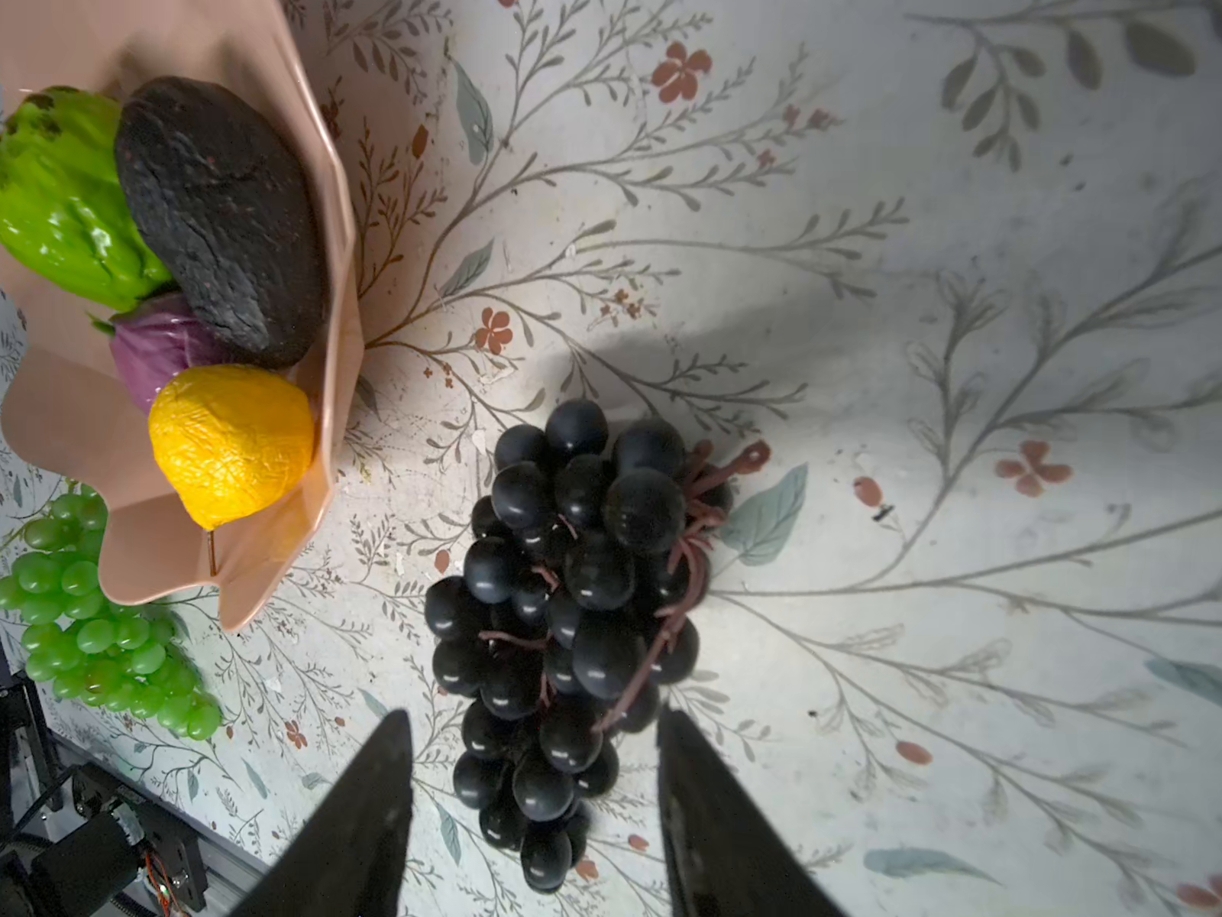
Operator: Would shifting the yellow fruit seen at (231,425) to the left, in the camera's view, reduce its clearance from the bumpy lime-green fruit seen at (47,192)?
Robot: Yes
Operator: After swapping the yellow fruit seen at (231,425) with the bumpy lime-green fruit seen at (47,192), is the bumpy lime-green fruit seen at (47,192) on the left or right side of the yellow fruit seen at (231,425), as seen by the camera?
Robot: Right
